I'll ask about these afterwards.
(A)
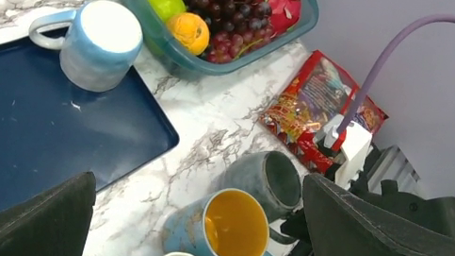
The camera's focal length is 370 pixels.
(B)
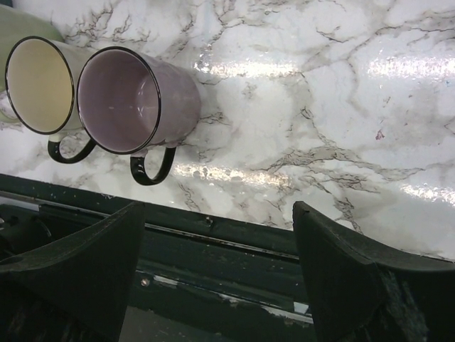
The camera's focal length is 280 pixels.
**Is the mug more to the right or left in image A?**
left

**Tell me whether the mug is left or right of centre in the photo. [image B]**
left

